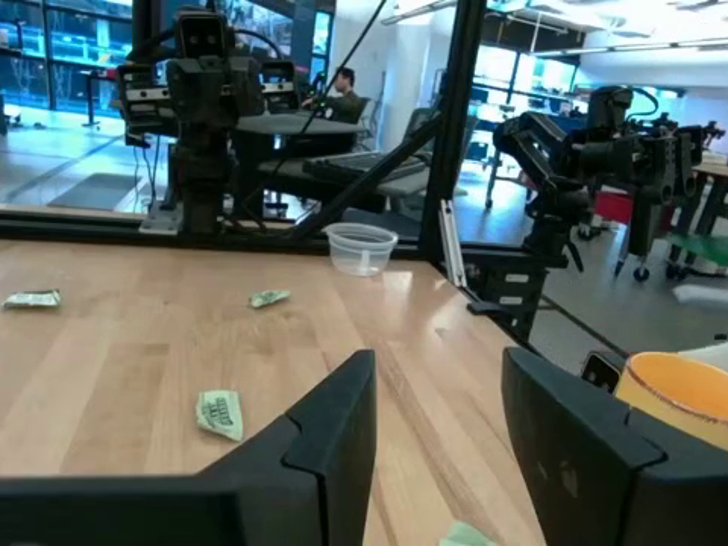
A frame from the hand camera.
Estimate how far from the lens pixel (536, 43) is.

I'd say 4697 mm.

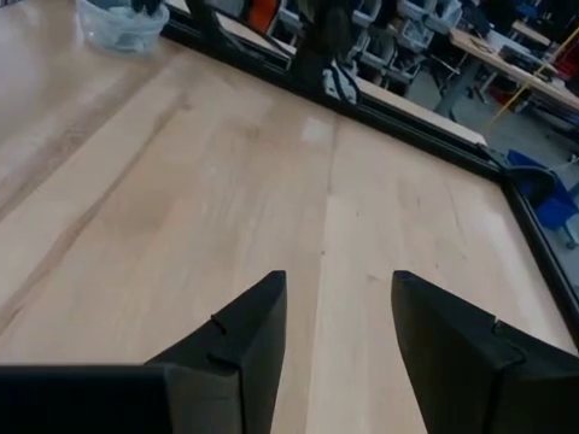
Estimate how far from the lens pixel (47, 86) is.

I'd say 391 mm.

